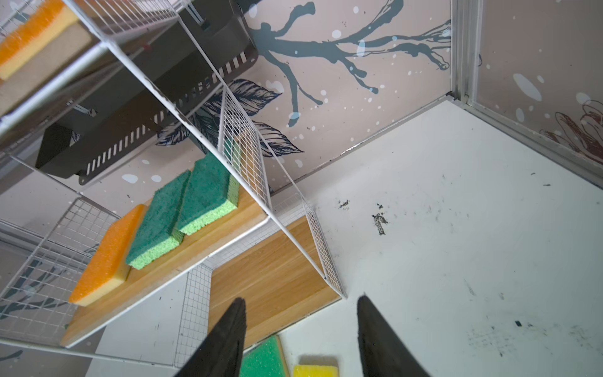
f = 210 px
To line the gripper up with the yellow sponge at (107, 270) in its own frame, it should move 8.9 inches left and 4.3 inches down.
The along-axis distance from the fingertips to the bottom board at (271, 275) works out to 10.2 inches.
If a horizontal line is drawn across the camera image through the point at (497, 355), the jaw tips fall above it.
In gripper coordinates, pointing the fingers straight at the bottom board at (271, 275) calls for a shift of 2.3 inches left and 10.7 inches down.
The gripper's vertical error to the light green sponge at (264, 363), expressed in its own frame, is 12.2 inches down.
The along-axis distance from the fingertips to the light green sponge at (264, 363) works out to 4.9 inches.
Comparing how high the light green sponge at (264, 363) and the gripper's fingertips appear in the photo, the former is lower.
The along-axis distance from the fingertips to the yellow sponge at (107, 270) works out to 4.8 inches.
